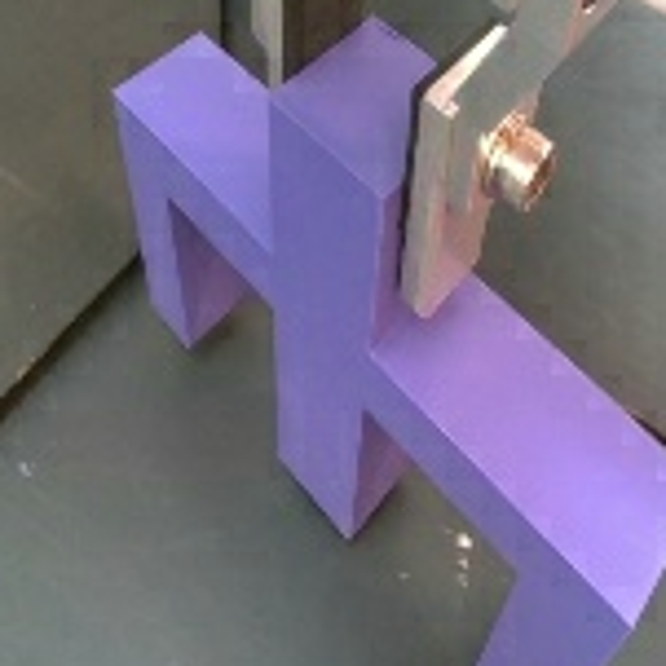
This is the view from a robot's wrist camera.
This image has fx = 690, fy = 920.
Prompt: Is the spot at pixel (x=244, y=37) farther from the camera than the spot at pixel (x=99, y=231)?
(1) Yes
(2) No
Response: 1

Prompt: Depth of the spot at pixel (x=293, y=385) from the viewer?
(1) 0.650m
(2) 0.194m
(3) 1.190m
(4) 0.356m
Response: 2

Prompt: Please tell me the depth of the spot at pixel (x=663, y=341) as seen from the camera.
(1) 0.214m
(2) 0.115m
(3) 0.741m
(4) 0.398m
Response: 1

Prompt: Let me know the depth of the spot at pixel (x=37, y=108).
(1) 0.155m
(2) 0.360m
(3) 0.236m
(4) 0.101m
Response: 3

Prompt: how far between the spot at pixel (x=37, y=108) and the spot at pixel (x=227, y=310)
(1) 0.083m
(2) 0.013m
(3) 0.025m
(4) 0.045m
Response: 1

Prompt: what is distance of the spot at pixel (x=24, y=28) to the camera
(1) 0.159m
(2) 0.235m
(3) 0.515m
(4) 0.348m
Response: 2

